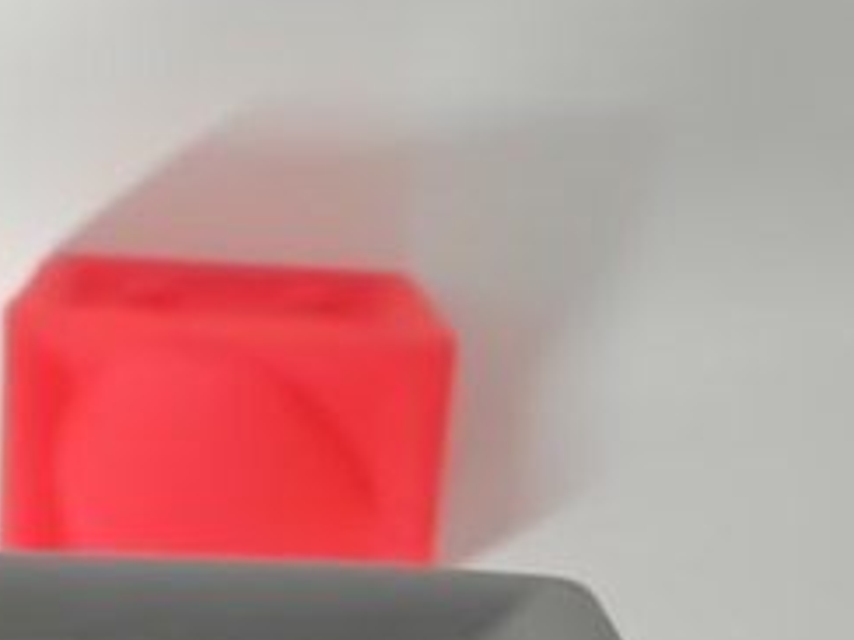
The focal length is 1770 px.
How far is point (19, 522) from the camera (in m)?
0.22
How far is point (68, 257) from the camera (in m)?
0.26
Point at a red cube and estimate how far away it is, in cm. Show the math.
Location: (190, 403)
Opposite edges: (5, 399), (446, 418)
Size in the image = sqrt((446 - 5)^2 + (418 - 399)^2) = 441 px
True size ≈ 5.3 cm
Distance = focal length * true size / size in the image = 1770 * 5.3 / 441 = 21.3 cm
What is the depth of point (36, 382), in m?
0.21
